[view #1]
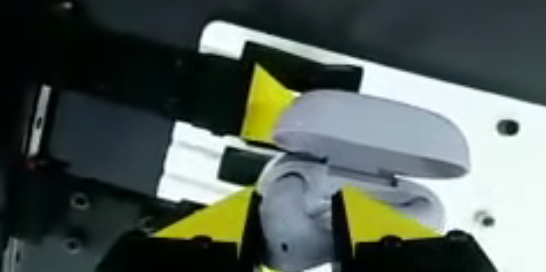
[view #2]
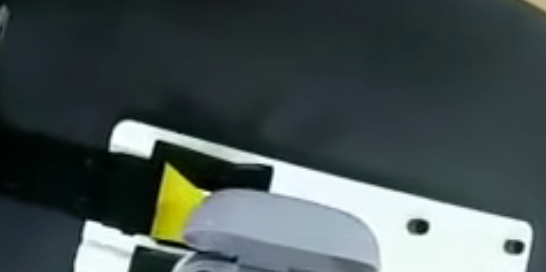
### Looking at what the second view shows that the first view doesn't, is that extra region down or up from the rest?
Up.

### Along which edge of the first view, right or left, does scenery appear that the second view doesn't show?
Left.

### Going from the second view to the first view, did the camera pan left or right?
Left.

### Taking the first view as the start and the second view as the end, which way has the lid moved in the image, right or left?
Left.

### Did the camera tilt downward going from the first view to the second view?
No.

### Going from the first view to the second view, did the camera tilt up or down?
Up.

